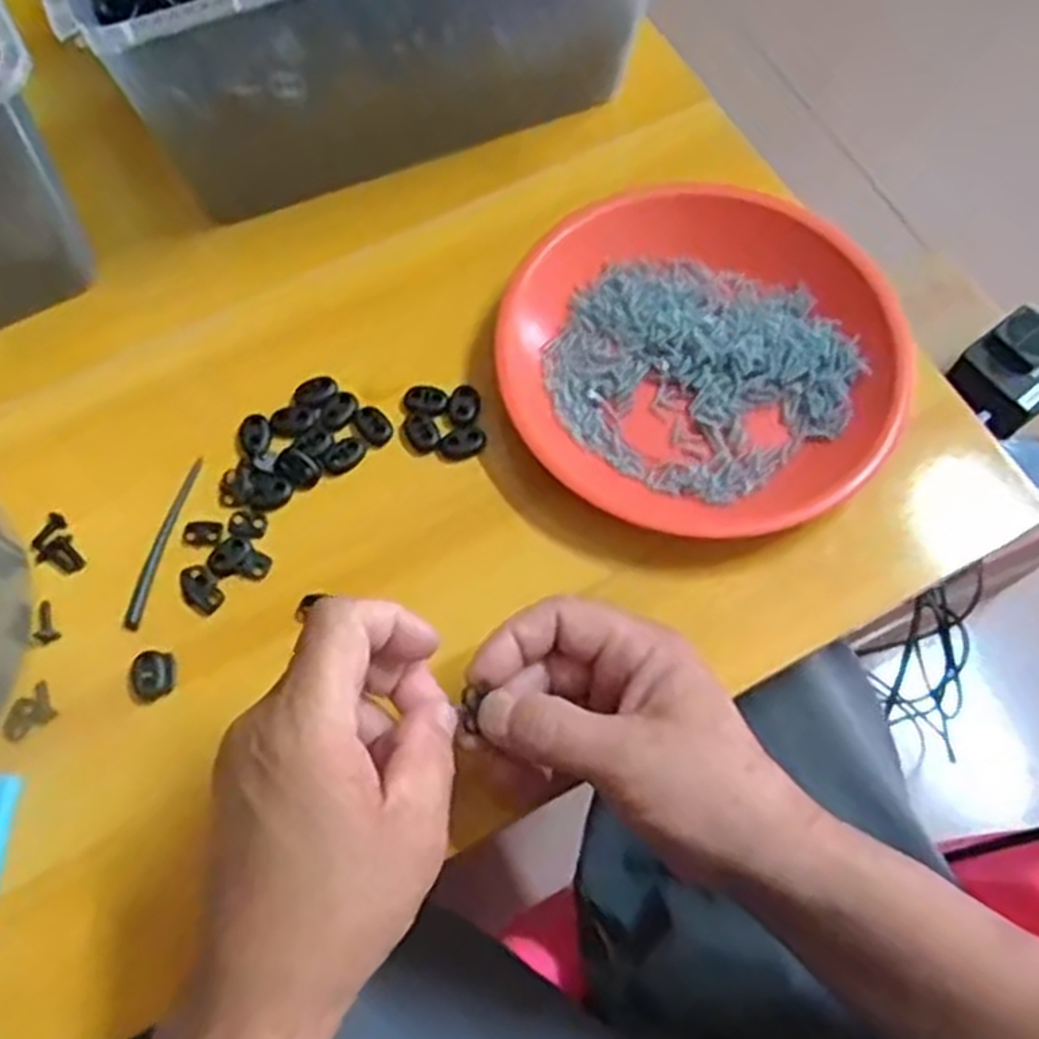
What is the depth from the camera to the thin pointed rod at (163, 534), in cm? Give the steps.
Edges: (197, 459), (129, 631)
Physical size across the view ~ 8.8 cm
Apparent size = sqrt((197 - 129)**2 + (631 - 459)**2) = 185 px
Focal length ~ 960 px
Depth = focal length * physical size / apparent size = 960 * 8.8 / 185 = 45.7 cm
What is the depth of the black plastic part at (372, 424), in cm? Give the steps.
Edges: (359, 408), (387, 442)
Physical size across the view ~ 2.2 cm
Apparent size = sqrt((387 - 359)**2 + (442 - 408)**2) = 44 px
Depth = focal length * physical size / apparent size = 960 * 2.2 / 44 = 48.0 cm
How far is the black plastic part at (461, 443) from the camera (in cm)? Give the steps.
Edges: (436, 453), (485, 433)
Physical size across the view ~ 2.6 cm
Apparent size = sqrt((485 - 436)**2 + (453 - 433)**2) = 53 px
Depth = focal length * physical size / apparent size = 960 * 2.6 / 53 = 47.1 cm
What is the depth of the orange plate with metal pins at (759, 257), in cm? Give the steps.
Edges: (493, 360), (916, 360)
Physical size across the view ~ 20.6 cm
Apparent size = 916 - 493 = 423 px
Depth = focal length * physical size / apparent size = 960 * 20.6 / 423 = 46.8 cm
